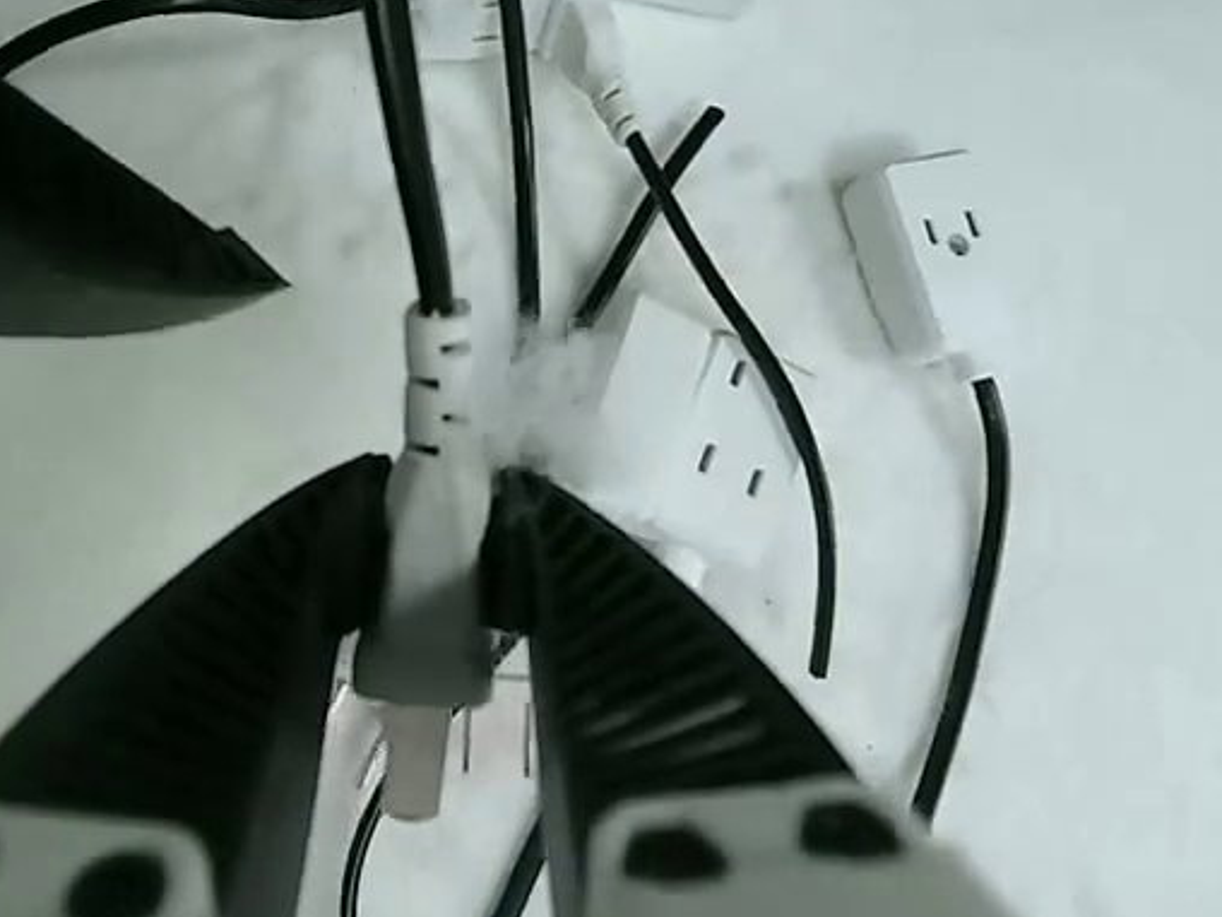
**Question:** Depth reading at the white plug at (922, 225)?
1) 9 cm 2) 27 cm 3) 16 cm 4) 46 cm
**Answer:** 2

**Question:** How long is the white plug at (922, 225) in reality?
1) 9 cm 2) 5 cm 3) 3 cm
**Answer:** 2

